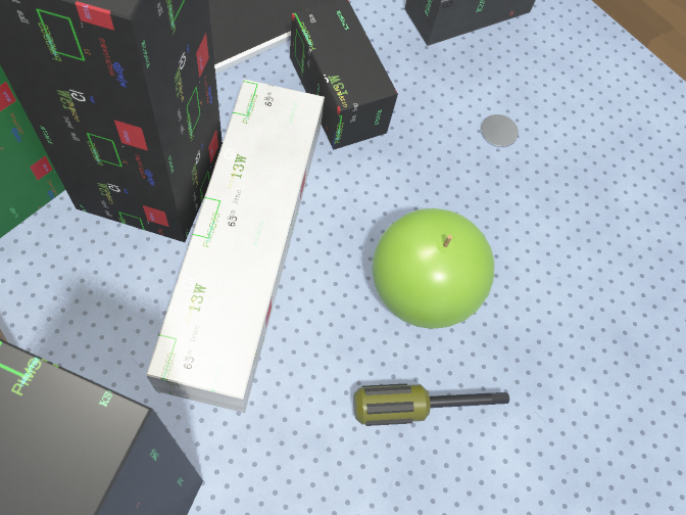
<question>I want to know how far the coin near (499, 131) is from the camera.
(a) 104.5 cm
(b) 48.8 cm
(c) 223.6 cm</question>
<answer>b</answer>
<question>I want to know how far the surface at (639, 203) is from the camera.
(a) 47.8 cm
(b) 22.5 cm</question>
<answer>a</answer>
<question>I want to know how far the screwdriver near (410, 403) is from the camera.
(a) 18.8 cm
(b) 38.7 cm</question>
<answer>b</answer>
<question>I want to know how far the box near (238, 249) is from the camera.
(a) 24.7 cm
(b) 39.5 cm</question>
<answer>b</answer>
<question>I want to know how far the surface at (436, 274) is from the camera.
(a) 15.8 cm
(b) 58.1 cm
(c) 37.6 cm
(d) 24.4 cm</question>
<answer>c</answer>
<question>I want to know how far the surface at (345, 64) is from the camera.
(a) 70.3 cm
(b) 44.5 cm</question>
<answer>b</answer>
<question>I want to know how far the surface at (466, 369) is from the camera.
(a) 279.9 cm
(b) 148.8 cm
(c) 42.0 cm
(d) 79.1 cm</question>
<answer>c</answer>
<question>How far back from the lens is the surface at (335, 48)?
(a) 21.7 cm
(b) 31.2 cm
(c) 44.9 cm
(d) 64.6 cm</question>
<answer>c</answer>
